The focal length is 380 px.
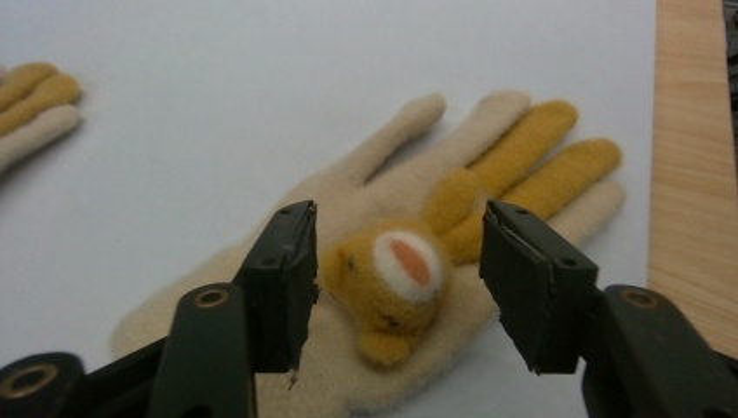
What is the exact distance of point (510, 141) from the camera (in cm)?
16.3

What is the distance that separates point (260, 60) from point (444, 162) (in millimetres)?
137

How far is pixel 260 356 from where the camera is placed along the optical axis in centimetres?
7.0

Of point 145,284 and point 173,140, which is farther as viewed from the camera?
point 173,140

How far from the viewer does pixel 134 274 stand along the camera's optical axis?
0.154 meters

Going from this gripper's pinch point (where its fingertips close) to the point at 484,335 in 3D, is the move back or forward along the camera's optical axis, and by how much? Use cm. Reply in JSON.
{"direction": "forward", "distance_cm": 2.7}

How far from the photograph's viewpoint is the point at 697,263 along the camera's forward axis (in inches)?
5.62

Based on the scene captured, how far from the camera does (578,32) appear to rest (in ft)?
0.731

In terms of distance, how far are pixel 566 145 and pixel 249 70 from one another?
0.575 ft

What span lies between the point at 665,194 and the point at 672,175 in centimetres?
1.1

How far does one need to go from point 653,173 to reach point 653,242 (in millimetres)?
35

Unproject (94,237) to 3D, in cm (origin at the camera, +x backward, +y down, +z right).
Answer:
(-16.3, 1.3, -11.9)

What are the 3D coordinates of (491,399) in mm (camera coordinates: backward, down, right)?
(-129, 66, 42)

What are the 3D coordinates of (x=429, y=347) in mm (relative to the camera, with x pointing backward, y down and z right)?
(-127, 47, 20)

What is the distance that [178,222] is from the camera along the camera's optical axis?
16.5 centimetres

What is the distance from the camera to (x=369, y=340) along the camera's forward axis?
0.405ft

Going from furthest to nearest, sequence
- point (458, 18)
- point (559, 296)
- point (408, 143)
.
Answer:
1. point (458, 18)
2. point (408, 143)
3. point (559, 296)

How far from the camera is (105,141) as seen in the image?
7.59 inches

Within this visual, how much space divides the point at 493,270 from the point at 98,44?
278 millimetres

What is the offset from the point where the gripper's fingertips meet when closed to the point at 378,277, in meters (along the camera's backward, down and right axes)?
(-0.006, 0.015, -0.006)

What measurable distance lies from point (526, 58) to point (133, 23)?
0.824 feet

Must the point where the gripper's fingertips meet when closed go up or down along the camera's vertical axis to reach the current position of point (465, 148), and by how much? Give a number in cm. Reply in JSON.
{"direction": "up", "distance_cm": 3.2}

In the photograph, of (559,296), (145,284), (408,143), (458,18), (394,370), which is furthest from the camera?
(458,18)

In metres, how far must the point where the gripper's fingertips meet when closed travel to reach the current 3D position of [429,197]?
0.043

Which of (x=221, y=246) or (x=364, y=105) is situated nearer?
(x=221, y=246)

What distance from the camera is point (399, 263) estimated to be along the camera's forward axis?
12.0cm

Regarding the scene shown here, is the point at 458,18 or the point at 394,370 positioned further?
the point at 458,18
